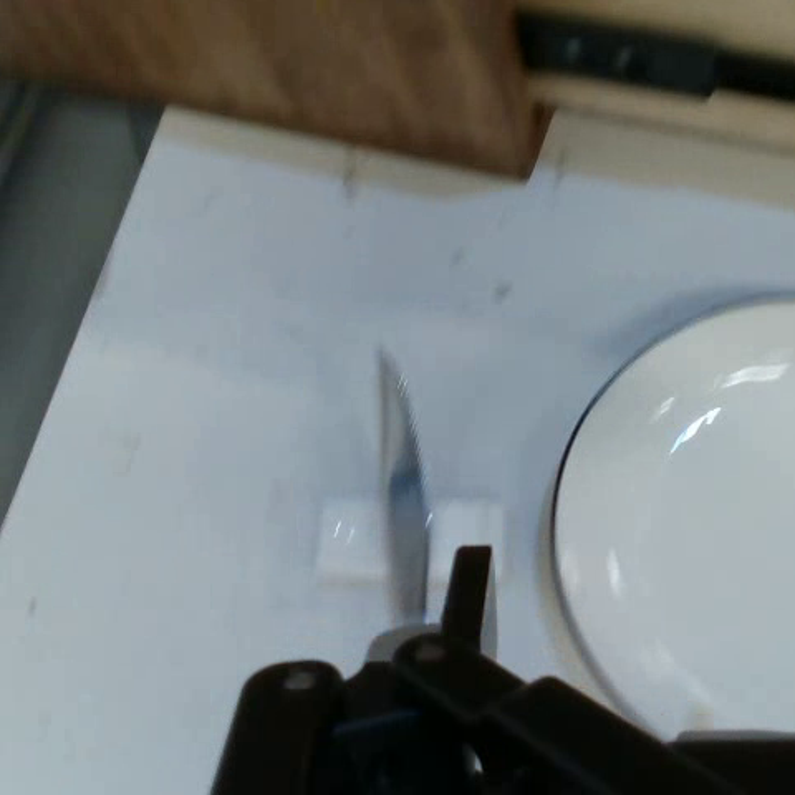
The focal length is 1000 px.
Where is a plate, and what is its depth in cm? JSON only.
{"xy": [769, 479], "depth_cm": 38.1}
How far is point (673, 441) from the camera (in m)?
0.383
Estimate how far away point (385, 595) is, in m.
0.381
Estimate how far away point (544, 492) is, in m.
0.395
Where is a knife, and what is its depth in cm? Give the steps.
Position in the image: (404, 505)
Endpoints: (381, 488), (423, 484)
Span in the image = √((423 - 381)² + (488 - 484)²) = 42 px
Actual span ≈ 1.7 cm
Distance from the camera = focal length · actual span / span in the image = 1000 · 1.7 / 42 = 40.5 cm
